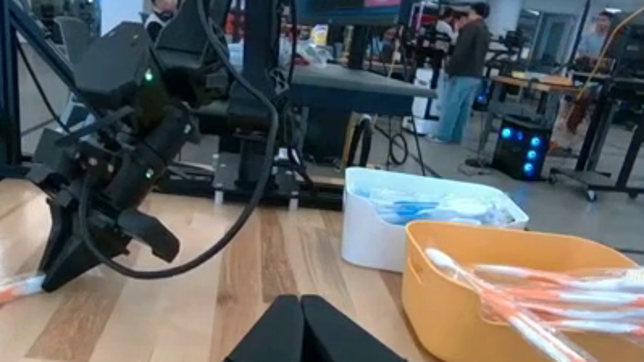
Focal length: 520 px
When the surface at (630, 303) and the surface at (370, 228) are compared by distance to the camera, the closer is the surface at (630, 303).
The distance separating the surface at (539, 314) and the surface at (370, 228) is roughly 0.203 m.
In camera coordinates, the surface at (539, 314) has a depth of 0.433 m.
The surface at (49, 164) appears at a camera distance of 0.415 m.
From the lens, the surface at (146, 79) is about 0.420 m away.
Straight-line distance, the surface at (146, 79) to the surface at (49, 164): 0.108 m.
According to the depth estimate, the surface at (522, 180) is 4.540 m from the camera.
